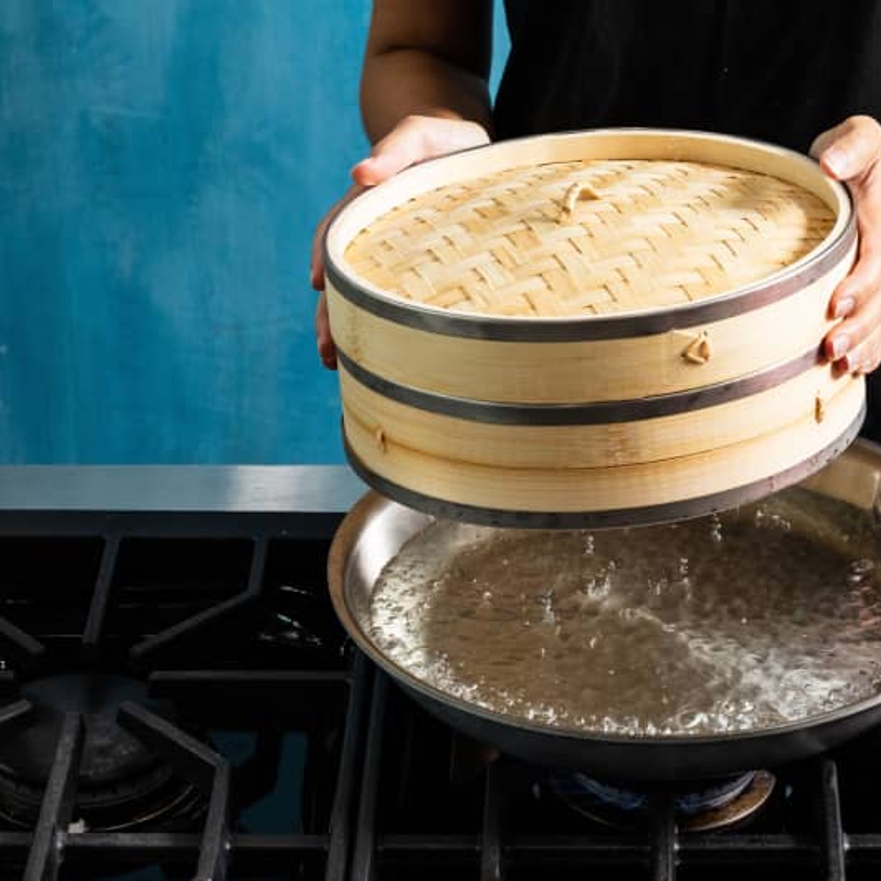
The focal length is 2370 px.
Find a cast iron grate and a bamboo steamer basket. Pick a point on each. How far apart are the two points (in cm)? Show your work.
Cast iron grate: at (546, 838), depth ≈ 110.5 cm
Bamboo steamer basket: at (594, 328), depth ≈ 95.2 cm
Gap across the image ≈ 23.3 cm
Depth gap = 110.5 − 95.2 = 15.3 cm
Straight-line distance = √(gap across the image² + depth gap²) = √(23.3² + 15.3²) = 27.9 cm
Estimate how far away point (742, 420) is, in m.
1.00
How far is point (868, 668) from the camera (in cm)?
114.2
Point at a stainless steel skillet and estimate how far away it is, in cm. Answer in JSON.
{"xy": [837, 481], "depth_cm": 127.0}
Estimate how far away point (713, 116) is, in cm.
148.0
